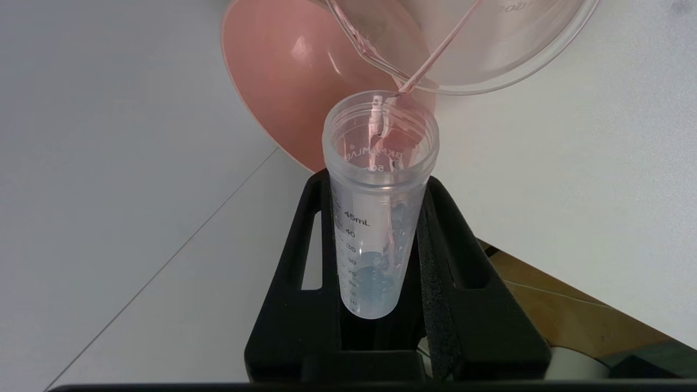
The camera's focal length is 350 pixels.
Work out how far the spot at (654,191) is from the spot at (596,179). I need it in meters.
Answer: Roughly 0.031 m.
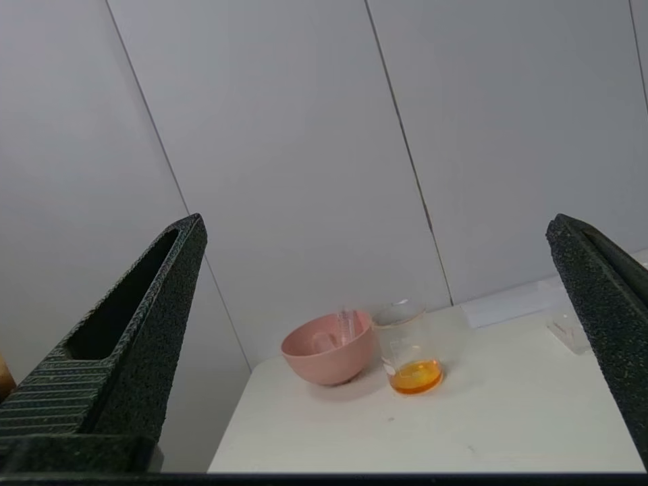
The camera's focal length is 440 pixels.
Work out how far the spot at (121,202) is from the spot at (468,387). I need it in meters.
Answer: Roughly 0.640 m.
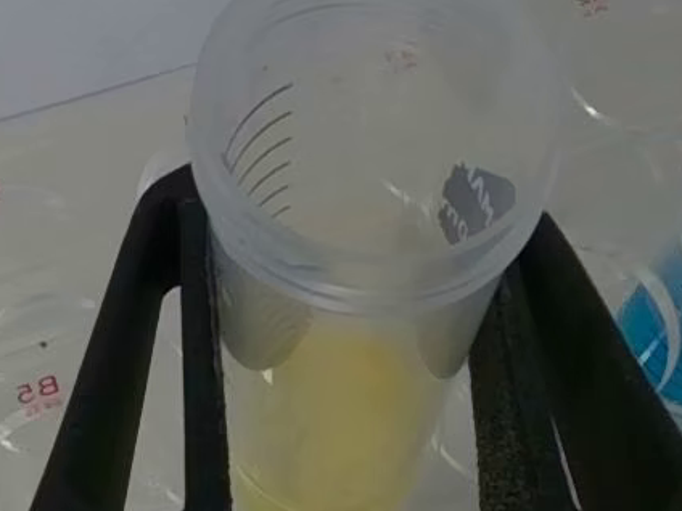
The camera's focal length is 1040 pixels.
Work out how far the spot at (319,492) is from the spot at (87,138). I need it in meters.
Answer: Roughly 0.139 m.
